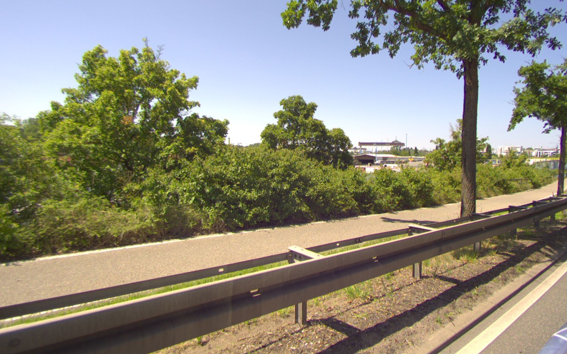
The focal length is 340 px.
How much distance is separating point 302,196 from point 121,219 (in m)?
3.98

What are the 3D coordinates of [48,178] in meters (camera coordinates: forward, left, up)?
(6.26, 4.26, -0.03)

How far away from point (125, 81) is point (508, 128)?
15.0m

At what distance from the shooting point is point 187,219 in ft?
20.3

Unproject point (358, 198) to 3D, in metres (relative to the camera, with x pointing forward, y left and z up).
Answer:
(9.84, -2.20, -0.61)

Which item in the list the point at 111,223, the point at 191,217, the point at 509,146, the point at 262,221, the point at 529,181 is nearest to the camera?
the point at 111,223

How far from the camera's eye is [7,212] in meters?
4.77

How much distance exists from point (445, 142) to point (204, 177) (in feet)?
72.4

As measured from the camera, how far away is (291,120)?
53.3ft

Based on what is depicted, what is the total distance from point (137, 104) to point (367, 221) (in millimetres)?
6242

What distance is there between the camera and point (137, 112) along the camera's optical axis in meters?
8.36

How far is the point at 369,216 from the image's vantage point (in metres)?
8.71

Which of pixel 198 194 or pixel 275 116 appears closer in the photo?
pixel 198 194

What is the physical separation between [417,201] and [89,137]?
9625 millimetres

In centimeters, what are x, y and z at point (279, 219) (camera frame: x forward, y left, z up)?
(743, 8, -89)

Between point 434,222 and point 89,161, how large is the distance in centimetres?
859

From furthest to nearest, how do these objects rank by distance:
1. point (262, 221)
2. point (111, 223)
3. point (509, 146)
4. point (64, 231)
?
point (509, 146), point (262, 221), point (111, 223), point (64, 231)

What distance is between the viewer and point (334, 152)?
17.1 m

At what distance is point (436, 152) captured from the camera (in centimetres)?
2309

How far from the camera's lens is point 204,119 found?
981 cm

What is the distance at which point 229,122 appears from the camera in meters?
10.0

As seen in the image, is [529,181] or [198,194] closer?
[198,194]

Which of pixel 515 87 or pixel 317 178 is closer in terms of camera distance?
pixel 317 178
